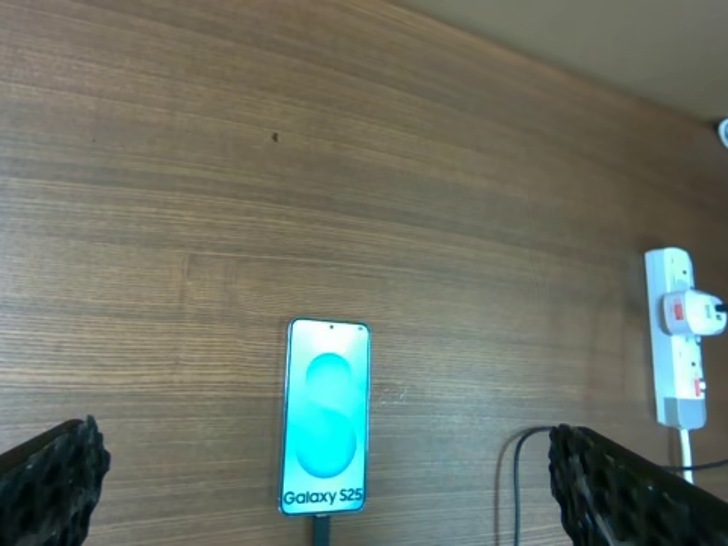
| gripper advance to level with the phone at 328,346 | 253 millimeters |
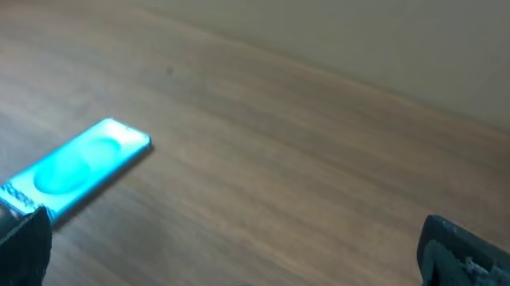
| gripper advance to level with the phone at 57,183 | 212 millimeters |
